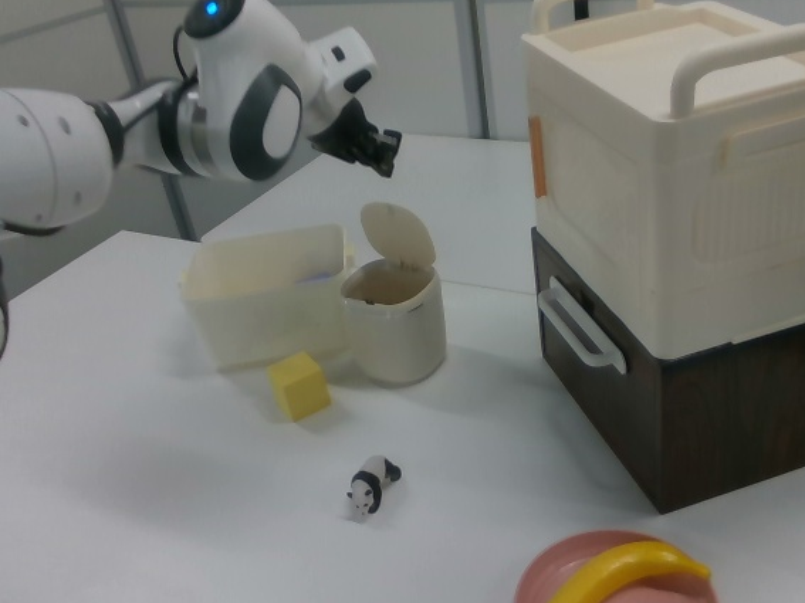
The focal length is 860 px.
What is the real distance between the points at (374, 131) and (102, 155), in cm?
41.8
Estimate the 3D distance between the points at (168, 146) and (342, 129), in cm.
20.6
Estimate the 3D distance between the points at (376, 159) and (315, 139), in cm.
11.4
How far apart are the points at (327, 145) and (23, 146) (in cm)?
42.9
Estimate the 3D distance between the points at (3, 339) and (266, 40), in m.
0.406
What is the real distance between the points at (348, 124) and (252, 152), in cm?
18.0
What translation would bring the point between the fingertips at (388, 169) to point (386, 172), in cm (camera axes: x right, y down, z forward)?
-0.1, 0.6, -1.4
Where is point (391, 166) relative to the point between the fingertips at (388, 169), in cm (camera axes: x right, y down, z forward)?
0.5, 0.0, -2.0
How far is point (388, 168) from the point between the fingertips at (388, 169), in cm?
2.4
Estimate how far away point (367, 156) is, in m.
1.065
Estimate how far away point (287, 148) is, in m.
0.867
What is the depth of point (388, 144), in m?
1.041
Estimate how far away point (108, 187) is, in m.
0.683
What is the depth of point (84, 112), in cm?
66.2
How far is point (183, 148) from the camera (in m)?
0.855
